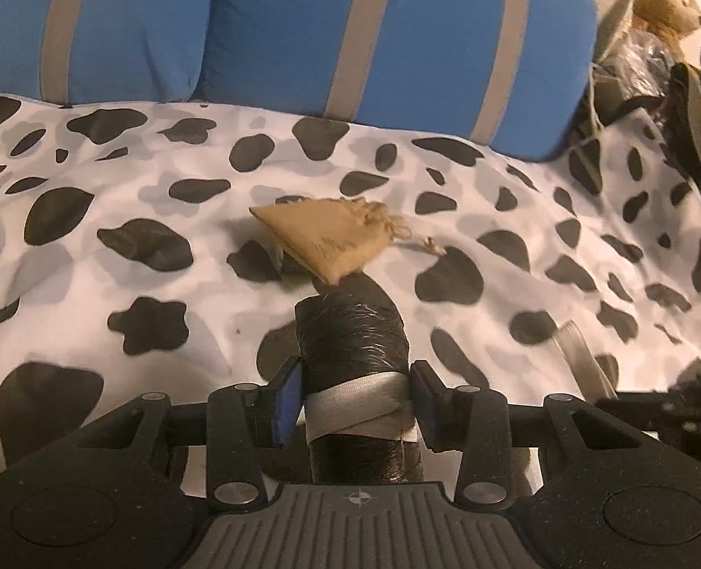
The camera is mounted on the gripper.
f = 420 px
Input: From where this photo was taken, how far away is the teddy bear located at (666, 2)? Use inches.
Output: 23.8
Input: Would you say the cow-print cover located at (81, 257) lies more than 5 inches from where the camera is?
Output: Yes.
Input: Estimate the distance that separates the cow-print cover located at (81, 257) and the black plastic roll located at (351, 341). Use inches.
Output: 10.1
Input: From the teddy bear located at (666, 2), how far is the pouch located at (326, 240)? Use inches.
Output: 40.2
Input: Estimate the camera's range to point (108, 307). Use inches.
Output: 10.8
